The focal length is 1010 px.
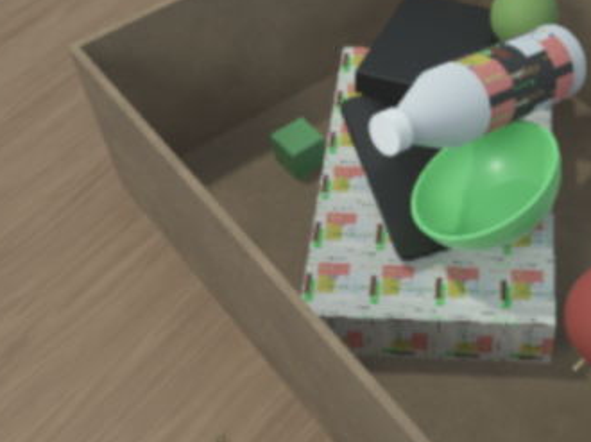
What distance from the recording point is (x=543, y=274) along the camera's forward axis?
30.18 inches

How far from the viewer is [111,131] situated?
858mm

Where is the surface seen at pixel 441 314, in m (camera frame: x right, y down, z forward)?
(0.110, 0.070, 0.757)

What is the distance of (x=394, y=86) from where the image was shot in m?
0.802

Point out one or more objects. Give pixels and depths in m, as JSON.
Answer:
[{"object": "box", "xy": [421, 43], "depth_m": 0.835}, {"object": "cube", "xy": [299, 147], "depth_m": 0.910}]

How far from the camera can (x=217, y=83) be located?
3.061 ft

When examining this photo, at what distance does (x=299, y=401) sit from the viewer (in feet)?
2.610

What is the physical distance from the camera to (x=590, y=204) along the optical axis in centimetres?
87.3

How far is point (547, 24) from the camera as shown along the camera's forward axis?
812 mm

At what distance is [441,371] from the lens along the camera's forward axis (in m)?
0.792
